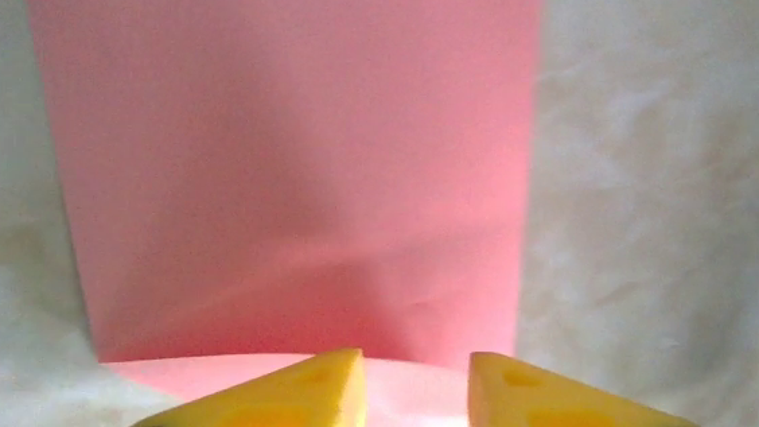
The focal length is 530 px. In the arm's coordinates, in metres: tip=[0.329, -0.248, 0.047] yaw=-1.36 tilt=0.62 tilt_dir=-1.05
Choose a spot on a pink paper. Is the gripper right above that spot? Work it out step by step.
Pink paper: at (288, 45)
Where the gripper would land: (337, 304)
Offset right in the picture ≈ -0.008 m
Offset up in the picture ≈ 0.056 m
Picture right, in the arm's axes = (cos(yaw), sin(yaw)) = (cos(-1.36), sin(-1.36)) = (0.209, -0.978)
Picture up, in the arm's axes = (-sin(yaw), cos(yaw)) = (0.978, 0.209)
Move = offset right × picture right + offset up × picture up = -0.008 × (0.209, -0.978) + 0.056 × (0.978, 0.209) = (0.053, 0.020) m
New position = tip + move = (0.329, -0.248) + (0.053, 0.020) = (0.382, -0.228) m
Distance to move = √(0.053² + 0.020²) = 0.057 m
Lined up (within 0.02 m)? 0.057 ≥ 0.02, so no
